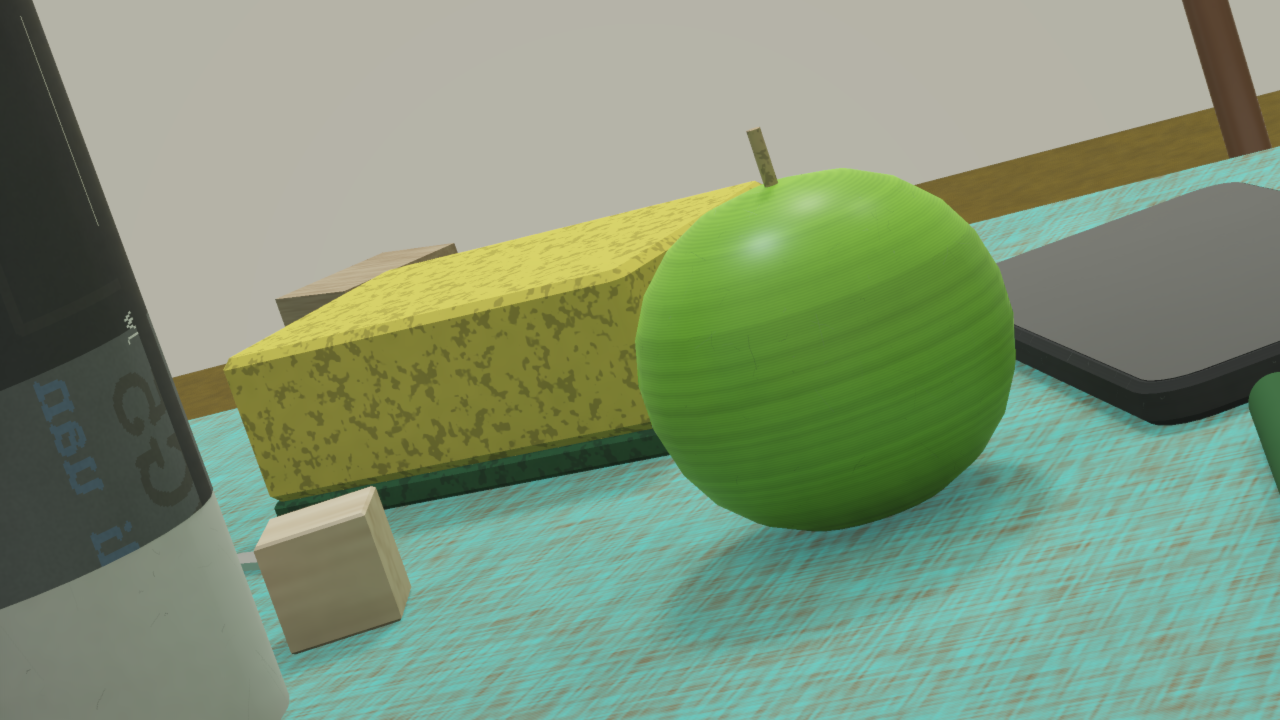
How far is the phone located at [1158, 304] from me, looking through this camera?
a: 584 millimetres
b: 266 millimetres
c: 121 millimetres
a
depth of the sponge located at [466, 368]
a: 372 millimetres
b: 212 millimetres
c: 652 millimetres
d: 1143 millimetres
c
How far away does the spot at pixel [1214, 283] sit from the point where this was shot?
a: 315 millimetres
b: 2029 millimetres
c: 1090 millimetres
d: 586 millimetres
d
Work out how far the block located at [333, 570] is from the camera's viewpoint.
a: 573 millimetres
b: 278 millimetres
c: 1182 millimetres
a
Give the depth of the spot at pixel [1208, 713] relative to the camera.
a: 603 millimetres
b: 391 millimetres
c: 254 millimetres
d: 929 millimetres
b
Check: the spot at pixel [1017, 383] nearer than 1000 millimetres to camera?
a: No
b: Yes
b
